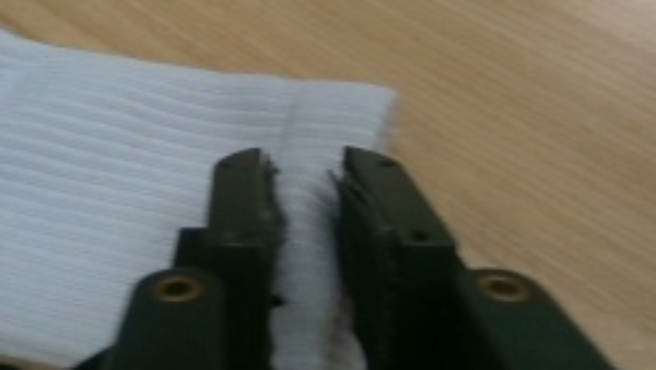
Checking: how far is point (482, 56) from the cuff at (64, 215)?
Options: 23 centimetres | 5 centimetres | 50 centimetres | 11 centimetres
11 centimetres
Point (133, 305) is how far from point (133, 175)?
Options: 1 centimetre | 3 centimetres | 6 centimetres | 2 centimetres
6 centimetres
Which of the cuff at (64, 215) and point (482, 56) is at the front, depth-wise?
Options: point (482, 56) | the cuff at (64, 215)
the cuff at (64, 215)
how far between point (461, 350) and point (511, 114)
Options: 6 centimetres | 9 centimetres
9 centimetres
